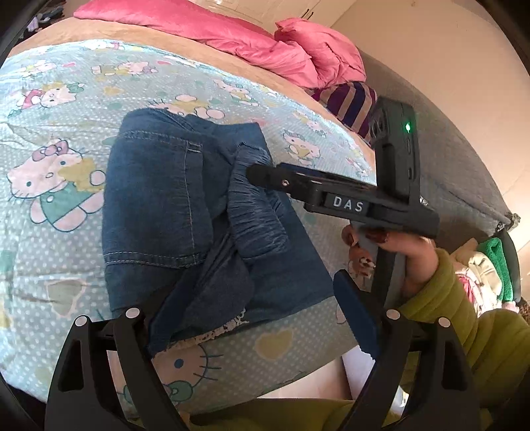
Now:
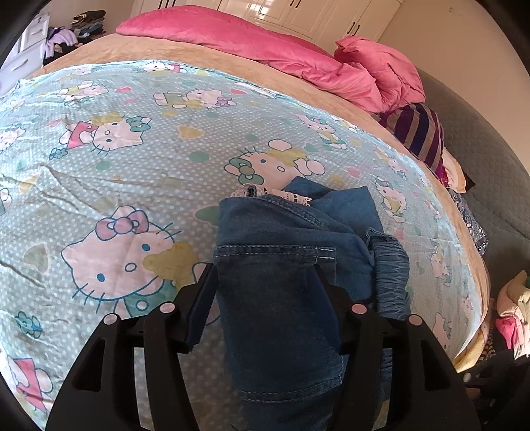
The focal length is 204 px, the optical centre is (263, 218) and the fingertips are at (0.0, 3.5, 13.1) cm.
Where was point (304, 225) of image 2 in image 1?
[180, 129]
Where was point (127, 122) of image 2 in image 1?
[67, 87]
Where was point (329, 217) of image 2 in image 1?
[205, 131]
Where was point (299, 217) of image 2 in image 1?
[178, 125]
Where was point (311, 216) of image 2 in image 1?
[188, 125]
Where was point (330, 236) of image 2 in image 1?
[200, 137]
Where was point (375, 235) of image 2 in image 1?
[243, 147]
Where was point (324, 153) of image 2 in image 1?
[229, 106]
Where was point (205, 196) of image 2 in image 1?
[112, 130]
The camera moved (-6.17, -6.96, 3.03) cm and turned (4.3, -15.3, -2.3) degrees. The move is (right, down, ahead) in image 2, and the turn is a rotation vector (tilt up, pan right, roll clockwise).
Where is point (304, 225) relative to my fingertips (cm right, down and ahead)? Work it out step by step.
In image 1: (180, 129)
Lens distortion: too large to triangulate
Depth by eye ≈ 14.6 cm
Right of the camera = (x - centre x) × depth / focal length = (304 - 263) × 14.6 / 204 = 2.9 cm
Down from the camera = (y - centre y) × depth / focal length = (225 - 218) × 14.6 / 204 = 0.5 cm
From the fingertips = (right, down, depth) - fingertips = (2.9, 0.5, 14.6) - (0.0, 3.5, 13.1) = (2.9, -3.0, 1.5) cm
Between the fingers? no
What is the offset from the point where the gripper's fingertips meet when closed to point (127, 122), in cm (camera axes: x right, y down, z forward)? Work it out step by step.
In image 1: (67, 87)
Lens distortion: too large to triangulate
Depth by eye ≈ 19.3 cm
Right of the camera ≈ -17.1 cm
Down from the camera ≈ -12.1 cm
From the fingertips = (right, down, depth) - fingertips = (-17.1, -12.1, 19.3) - (0.0, 3.5, 13.1) = (-17.1, -15.6, 6.2) cm
Between the fingers? no
